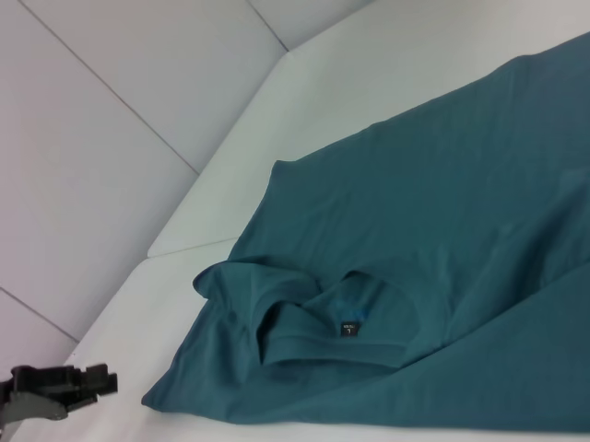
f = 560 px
I'm trying to tell which is farther from the camera, pixel (435, 287) or pixel (263, 145).
pixel (263, 145)
At what distance from the camera does pixel (255, 343) appear? A rough figure will do. Don't use digits.
twenty inches
How far does pixel (255, 343) sit from pixel (493, 268)? A rough figure will do. Don't use digits.
nine inches
From where this photo was taken, how far away is pixel (242, 148)? A rough figure will do. Don't use digits.
forty inches
Checking: how far is pixel (493, 268) from my camera right now? A rough figure will do. Don't use digits.
sixteen inches
Camera distance of pixel (414, 122)? A rough figure will do. Don't use digits.
twenty-five inches
How far into the scene is pixel (536, 119), counting from the camera? A rough figure will do. Don't use digits.
nineteen inches
